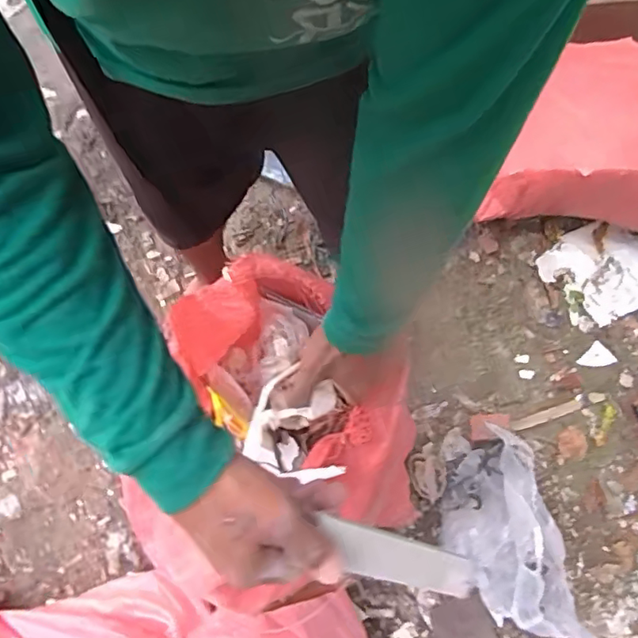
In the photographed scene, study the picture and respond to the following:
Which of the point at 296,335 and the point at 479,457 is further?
the point at 479,457

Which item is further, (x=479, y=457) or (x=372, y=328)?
(x=479, y=457)

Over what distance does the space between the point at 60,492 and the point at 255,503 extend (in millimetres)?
972

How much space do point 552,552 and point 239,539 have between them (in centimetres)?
88.5

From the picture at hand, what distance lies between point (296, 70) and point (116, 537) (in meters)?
1.000

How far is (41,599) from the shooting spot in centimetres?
111.5

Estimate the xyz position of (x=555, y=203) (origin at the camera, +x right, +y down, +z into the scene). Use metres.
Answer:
(0.535, -0.259, 1.188)

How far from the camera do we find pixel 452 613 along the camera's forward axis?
105.4cm

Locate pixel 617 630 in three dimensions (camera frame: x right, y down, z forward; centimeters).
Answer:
(59.1, 61.5, 100.8)

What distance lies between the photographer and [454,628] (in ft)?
3.409

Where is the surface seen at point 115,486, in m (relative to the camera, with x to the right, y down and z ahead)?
(-0.395, 0.336, 1.167)

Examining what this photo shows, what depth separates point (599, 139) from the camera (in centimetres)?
104.1

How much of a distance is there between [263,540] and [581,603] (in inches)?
38.71

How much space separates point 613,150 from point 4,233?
3.517 feet

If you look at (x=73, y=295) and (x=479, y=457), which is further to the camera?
(x=479, y=457)

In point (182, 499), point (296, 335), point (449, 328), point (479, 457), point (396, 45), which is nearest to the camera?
point (396, 45)

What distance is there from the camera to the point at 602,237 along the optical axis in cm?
128.5

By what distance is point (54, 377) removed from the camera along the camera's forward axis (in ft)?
1.119

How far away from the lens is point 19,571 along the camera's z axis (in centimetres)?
112.5

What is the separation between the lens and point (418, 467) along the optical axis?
3.688 feet

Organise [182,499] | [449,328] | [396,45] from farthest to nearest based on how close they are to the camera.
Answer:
1. [449,328]
2. [182,499]
3. [396,45]

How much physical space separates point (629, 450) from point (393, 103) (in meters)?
1.077

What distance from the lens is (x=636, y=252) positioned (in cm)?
126.2
